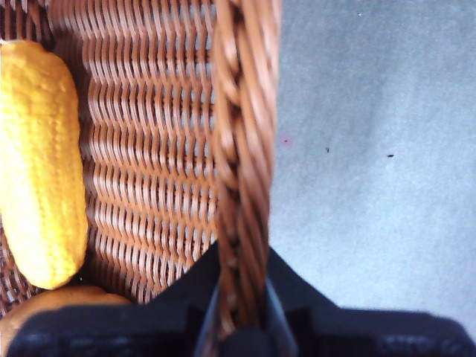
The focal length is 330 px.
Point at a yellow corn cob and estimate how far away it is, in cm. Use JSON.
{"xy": [41, 156], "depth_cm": 18.5}
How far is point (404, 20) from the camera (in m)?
0.28
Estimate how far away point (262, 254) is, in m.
0.10
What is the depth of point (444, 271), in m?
0.31
